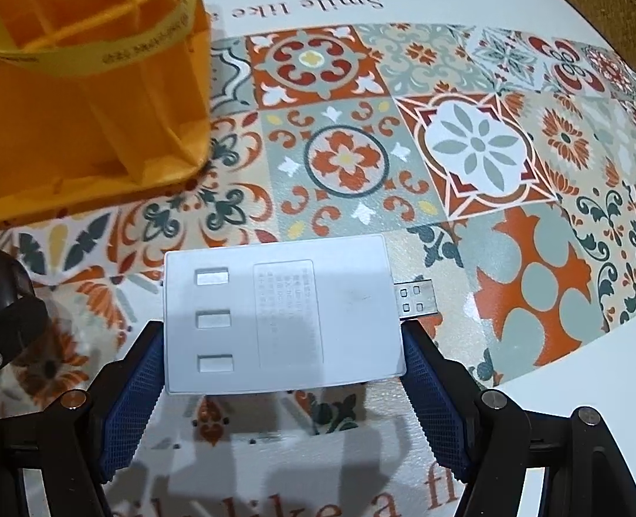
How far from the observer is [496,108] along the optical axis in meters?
0.23

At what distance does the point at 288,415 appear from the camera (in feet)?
0.50

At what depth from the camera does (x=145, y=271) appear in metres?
0.18

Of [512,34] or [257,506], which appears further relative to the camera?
[512,34]

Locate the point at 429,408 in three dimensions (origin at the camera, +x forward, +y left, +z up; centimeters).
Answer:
(9.1, -3.1, -4.1)

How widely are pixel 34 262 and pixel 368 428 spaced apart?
0.21 metres

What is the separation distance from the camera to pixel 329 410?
0.506 feet

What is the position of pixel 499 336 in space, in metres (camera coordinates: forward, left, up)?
(0.169, -0.094, -0.041)

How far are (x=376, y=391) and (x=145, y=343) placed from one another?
4.17 inches

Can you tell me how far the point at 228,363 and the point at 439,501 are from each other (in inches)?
4.91

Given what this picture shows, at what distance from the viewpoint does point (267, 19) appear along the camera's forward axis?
27.0 centimetres

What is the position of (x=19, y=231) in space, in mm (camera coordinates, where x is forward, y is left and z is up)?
(182, 199, 15)

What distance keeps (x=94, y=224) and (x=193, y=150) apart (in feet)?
0.25

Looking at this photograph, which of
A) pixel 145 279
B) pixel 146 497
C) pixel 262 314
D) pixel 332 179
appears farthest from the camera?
pixel 332 179

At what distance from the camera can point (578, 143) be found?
8.92 inches

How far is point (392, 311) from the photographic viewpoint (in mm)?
113

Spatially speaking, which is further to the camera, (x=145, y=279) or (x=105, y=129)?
(x=145, y=279)

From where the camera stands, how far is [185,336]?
0.11 meters

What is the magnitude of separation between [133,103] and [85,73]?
3.6 centimetres

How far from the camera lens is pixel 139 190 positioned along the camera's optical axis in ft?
0.64

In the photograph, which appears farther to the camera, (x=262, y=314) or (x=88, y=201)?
(x=88, y=201)

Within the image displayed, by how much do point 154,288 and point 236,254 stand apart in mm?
84

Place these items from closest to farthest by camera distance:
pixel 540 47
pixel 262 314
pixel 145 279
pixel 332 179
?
pixel 262 314, pixel 145 279, pixel 332 179, pixel 540 47
